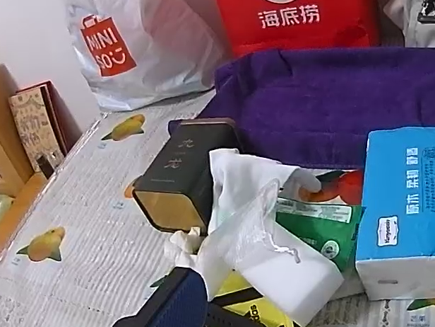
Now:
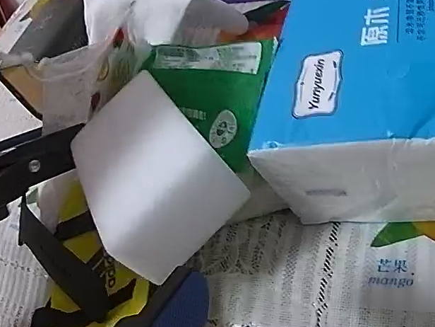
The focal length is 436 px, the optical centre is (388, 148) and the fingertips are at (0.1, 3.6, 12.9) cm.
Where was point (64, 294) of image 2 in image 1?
out of view
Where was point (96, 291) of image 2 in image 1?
out of view
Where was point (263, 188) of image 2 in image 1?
[354, 281]
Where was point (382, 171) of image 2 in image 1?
[417, 271]
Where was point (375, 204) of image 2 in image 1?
[410, 289]
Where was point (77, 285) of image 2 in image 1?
out of view
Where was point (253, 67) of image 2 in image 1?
[346, 219]
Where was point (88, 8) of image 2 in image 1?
[215, 162]
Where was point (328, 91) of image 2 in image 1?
[393, 235]
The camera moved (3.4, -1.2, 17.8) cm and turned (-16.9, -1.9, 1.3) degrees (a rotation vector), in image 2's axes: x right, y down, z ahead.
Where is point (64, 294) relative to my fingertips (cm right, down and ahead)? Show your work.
In image 1: out of view, so can't triangulate
Depth: about 14.8 cm
Right of the camera: about -14.6 cm
Down from the camera: about 6.6 cm
Offset = (right, down, depth) - fingertips = (-14.6, 6.6, 14.8) - (0.1, 3.6, 12.9) = (-14.7, 3.0, 1.9) cm
Would closing now pinch that exact spot? no
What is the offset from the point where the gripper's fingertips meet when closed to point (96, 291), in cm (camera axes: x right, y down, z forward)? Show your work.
In image 1: out of view, so can't triangulate
Depth: about 13.7 cm
Right of the camera: about -11.5 cm
Down from the camera: about 5.7 cm
Offset = (right, down, depth) - fingertips = (-11.5, 5.7, 13.7) - (0.1, 3.6, 12.9) = (-11.6, 2.1, 0.8) cm
Would closing now pinch that exact spot? no
